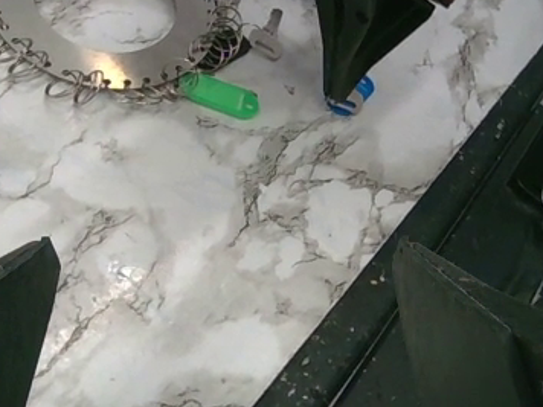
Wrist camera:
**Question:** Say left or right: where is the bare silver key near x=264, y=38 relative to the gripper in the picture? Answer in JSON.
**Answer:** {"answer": "right"}

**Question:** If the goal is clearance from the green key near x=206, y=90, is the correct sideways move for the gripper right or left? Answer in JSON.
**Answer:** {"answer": "right"}

